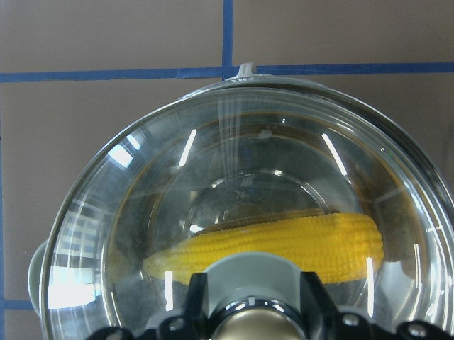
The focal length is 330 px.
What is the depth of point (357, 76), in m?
0.319
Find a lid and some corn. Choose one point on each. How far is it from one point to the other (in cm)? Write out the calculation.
Lid: pixel (234, 163), depth: about 27.2 cm
Corn: pixel (284, 248), depth: about 23.3 cm
Gap across the image: about 7.0 cm
Depth gap = 27.2 - 23.3 = 3.9 cm
Total distance = sqrt(gap across the image^2 + depth gap^2) = sqrt(7.0^2 + 3.9^2) = 8.0 cm
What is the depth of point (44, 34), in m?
0.334
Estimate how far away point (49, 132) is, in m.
0.336
